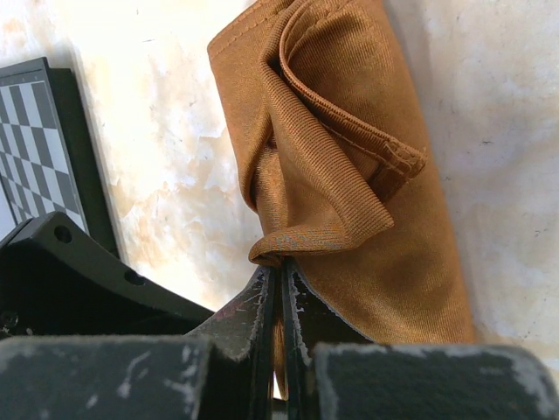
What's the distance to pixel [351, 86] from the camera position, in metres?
0.114 m
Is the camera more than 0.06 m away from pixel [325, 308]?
Yes
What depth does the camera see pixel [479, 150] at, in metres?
0.106 m
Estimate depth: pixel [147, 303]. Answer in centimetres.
15.3 cm
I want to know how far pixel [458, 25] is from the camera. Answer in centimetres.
10.1 cm
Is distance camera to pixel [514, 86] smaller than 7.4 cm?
No
